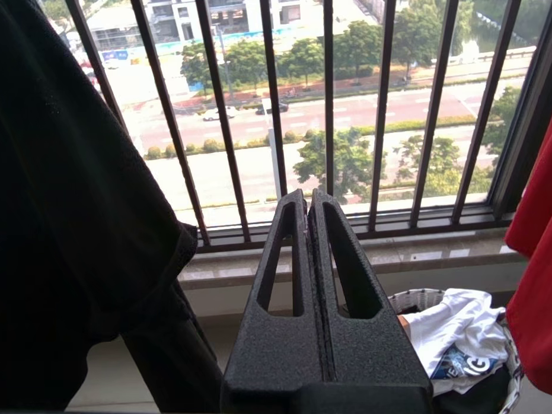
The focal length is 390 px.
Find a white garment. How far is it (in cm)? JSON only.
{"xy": [458, 340], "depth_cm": 90.7}
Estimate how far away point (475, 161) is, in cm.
107.3
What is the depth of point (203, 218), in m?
1.200
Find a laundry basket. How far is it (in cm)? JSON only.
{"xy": [421, 298], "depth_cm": 102.3}
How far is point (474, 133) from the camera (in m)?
1.030
